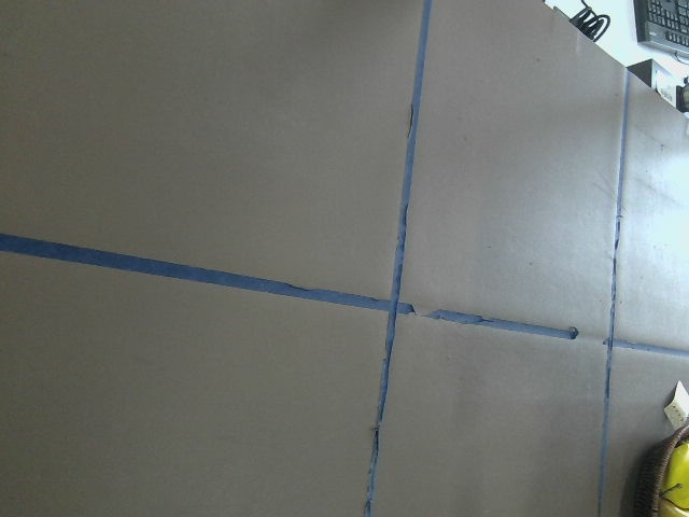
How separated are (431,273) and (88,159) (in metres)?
0.309

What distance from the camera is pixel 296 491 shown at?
395mm

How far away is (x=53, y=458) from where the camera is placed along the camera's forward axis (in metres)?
0.300

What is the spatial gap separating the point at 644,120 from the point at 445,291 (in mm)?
497

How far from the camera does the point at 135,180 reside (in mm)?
332

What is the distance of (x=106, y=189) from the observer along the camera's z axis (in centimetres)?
32.1

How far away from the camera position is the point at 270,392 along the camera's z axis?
15.13 inches

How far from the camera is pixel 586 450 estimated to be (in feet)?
2.092

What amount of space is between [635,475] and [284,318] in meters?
0.619

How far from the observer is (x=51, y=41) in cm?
30.5

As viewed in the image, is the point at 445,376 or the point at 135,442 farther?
the point at 445,376

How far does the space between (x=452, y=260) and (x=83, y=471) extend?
0.358 meters

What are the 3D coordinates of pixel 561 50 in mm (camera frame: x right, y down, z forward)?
(273, -265, 627)

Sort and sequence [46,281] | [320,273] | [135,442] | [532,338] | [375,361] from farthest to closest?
[532,338]
[375,361]
[320,273]
[135,442]
[46,281]

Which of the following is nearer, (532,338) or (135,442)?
(135,442)

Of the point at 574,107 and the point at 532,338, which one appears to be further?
the point at 574,107

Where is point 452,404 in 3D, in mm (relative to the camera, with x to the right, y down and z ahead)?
(108, 143, 498)

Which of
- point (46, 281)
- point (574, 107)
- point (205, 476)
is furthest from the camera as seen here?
point (574, 107)

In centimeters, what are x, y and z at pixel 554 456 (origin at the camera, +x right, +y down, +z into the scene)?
(25.2, 23.4, 59.7)

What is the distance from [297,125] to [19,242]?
213mm

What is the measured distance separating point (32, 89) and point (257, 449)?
285 mm

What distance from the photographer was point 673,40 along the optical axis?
1.022 metres

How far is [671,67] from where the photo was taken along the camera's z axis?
1032 millimetres
